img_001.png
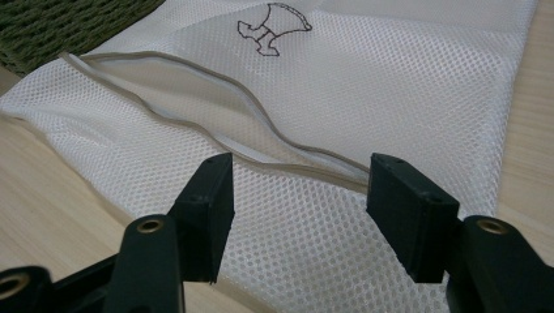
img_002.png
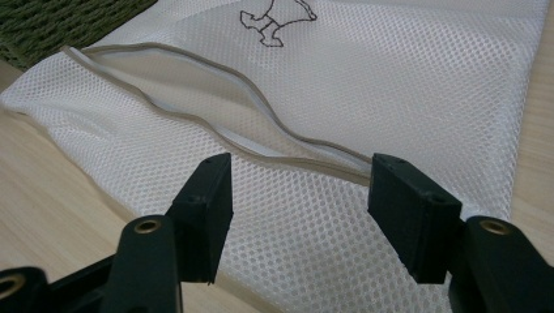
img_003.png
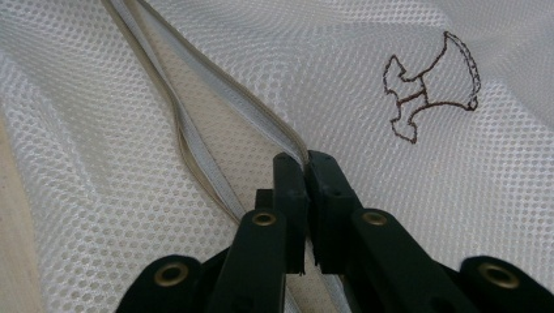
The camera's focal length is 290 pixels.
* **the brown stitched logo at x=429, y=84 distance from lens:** 15 cm
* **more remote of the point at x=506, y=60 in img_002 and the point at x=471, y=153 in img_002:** the point at x=506, y=60 in img_002
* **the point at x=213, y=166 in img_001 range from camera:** 9 cm
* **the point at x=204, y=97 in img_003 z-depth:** 14 cm
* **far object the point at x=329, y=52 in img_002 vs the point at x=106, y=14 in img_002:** the point at x=106, y=14 in img_002
